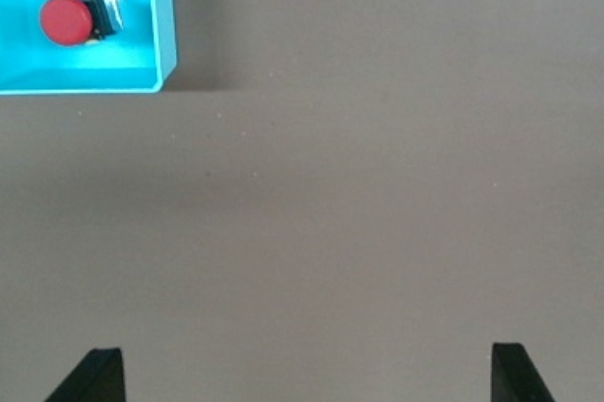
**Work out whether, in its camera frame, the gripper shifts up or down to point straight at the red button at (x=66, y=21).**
Up

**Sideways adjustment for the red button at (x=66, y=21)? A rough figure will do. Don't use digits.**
Left by two hundred four millimetres

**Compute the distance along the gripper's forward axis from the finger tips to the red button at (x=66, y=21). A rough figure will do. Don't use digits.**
Three hundred ten millimetres

